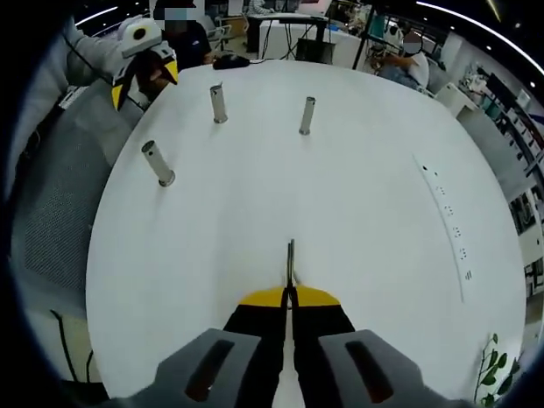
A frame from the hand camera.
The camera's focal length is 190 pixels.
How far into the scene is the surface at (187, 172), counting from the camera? Somewhere near 23.2cm.
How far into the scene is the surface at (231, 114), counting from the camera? Somewhere near 30.0cm.
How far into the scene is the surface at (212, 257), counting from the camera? Somewhere near 18.0cm.
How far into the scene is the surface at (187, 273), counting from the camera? Somewhere near 17.0cm.
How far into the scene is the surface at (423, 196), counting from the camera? Somewhere near 22.9cm.
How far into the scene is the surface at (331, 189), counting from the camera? Somewhere near 22.6cm.
